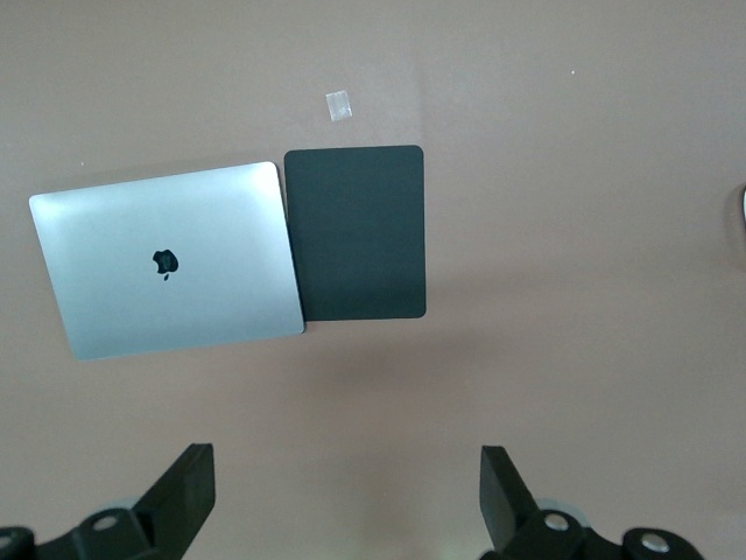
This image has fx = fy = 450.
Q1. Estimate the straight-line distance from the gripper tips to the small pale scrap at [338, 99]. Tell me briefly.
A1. Something like 0.44 metres.

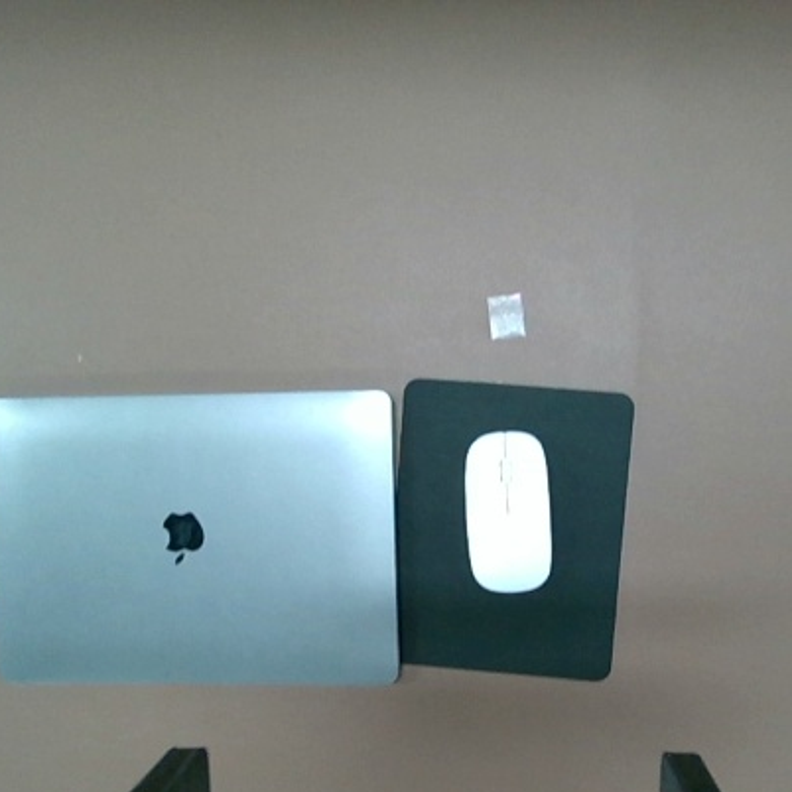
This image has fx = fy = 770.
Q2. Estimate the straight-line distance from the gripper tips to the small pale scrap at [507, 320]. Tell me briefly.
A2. Something like 0.41 metres.

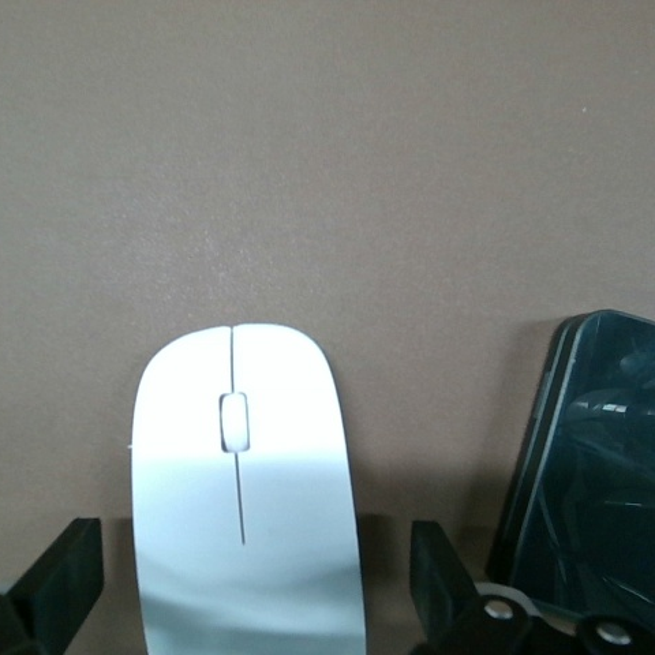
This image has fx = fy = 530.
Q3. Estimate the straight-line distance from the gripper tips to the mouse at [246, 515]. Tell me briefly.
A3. Something like 0.04 metres.

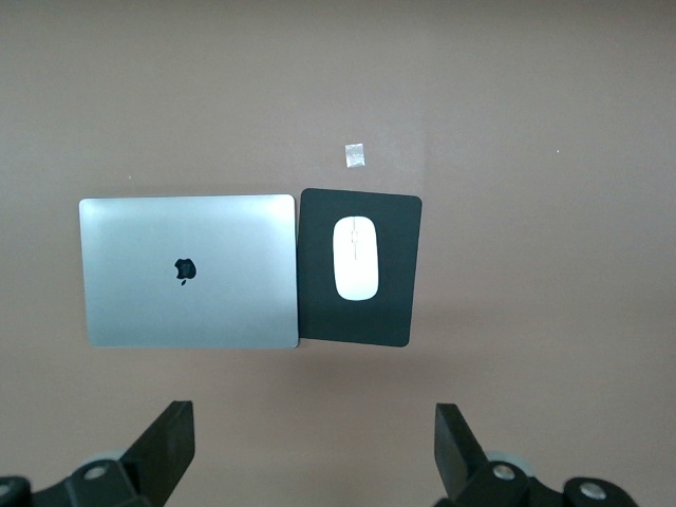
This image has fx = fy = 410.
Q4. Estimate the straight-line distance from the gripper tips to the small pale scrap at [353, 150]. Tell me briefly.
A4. Something like 0.43 metres.

